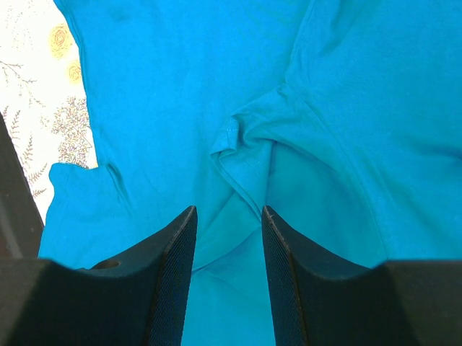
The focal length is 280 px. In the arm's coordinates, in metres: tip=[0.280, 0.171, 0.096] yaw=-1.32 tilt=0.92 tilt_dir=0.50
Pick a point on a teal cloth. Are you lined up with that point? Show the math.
Teal cloth: pixel (313, 109)
Going straight down, the gripper lands at: (256, 202)
Error right in the picture ~ 0.040 m
Error up in the picture ~ 0.069 m
Picture right, in the arm's axes = (cos(yaw), sin(yaw)) = (cos(-1.32), sin(-1.32)) = (0.248, -0.969)
Picture up, in the arm's axes = (-sin(yaw), cos(yaw)) = (0.969, 0.248)
Move = error right * picture right + error up * picture up = 0.040 * (0.248, -0.969) + 0.069 * (0.969, 0.248) = (0.077, -0.022) m
New position = tip + move = (0.280, 0.171) + (0.077, -0.022) = (0.357, 0.149) m
Length of the move = sqrt(0.077**2 + (-0.022)**2) = 0.080 m
Lined up (within 0.02 m)? 0.080 >= 0.02, so no
